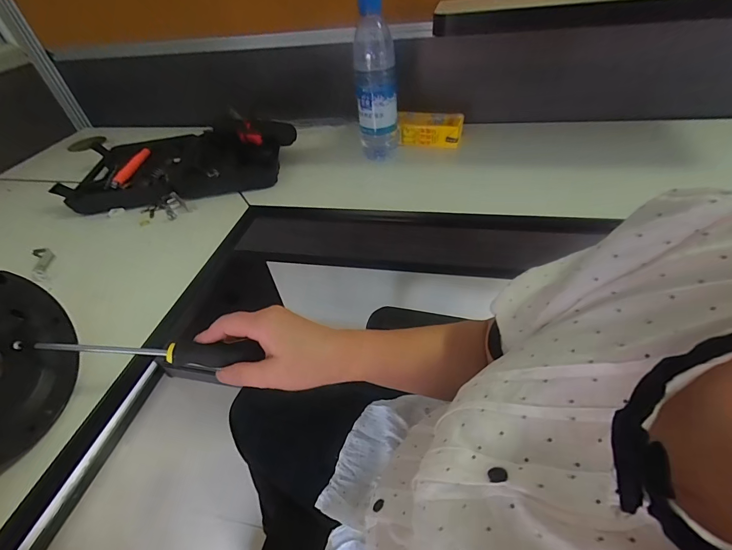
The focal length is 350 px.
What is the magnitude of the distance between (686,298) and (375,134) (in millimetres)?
476

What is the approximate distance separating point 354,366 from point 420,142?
0.446 meters

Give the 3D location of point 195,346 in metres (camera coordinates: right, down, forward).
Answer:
(-0.148, 0.061, 0.307)

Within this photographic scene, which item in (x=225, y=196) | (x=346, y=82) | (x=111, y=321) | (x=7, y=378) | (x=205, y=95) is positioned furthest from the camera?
(x=205, y=95)

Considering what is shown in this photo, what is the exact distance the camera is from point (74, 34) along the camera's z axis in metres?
0.825

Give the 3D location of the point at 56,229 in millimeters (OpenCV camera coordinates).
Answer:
(-474, -70, 542)

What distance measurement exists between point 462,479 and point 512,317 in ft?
0.521

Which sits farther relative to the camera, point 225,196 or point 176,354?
point 225,196

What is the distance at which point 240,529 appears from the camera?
34.21 inches

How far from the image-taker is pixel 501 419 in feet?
0.746

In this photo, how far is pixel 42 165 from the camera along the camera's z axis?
740 millimetres

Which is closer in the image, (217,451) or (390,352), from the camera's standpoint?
(390,352)

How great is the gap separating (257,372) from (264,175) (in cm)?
39.2

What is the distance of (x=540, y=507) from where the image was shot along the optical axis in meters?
0.184

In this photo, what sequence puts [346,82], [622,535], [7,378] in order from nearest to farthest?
[622,535]
[7,378]
[346,82]

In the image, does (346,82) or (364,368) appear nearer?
(364,368)

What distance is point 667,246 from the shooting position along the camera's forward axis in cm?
21.7

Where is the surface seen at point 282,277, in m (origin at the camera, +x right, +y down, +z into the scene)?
(-0.165, 0.006, 0.698)

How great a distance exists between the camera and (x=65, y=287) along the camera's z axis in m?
0.458

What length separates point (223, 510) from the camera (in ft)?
2.940

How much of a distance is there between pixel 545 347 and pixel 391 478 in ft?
0.580

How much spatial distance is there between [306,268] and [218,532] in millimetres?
711

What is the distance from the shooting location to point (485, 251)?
0.547 metres
